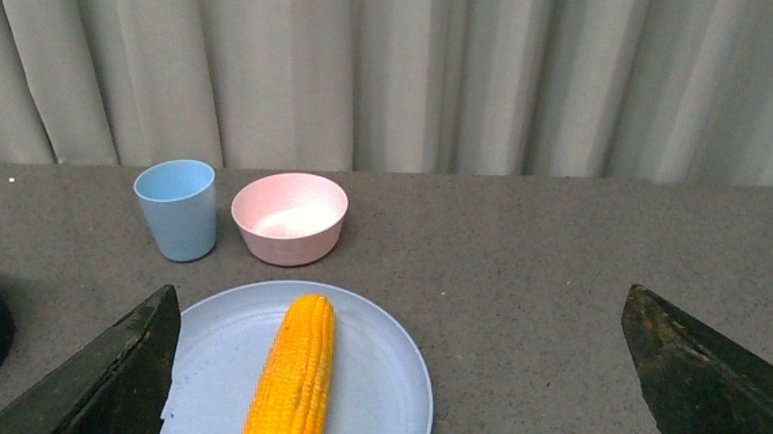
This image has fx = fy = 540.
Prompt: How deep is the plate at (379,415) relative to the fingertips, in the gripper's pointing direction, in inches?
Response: 6.8 inches.

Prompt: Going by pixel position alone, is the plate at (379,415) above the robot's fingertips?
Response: No.

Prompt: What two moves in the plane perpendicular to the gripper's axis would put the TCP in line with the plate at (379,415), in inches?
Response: Right: 0.6 inches / down: 10.6 inches.

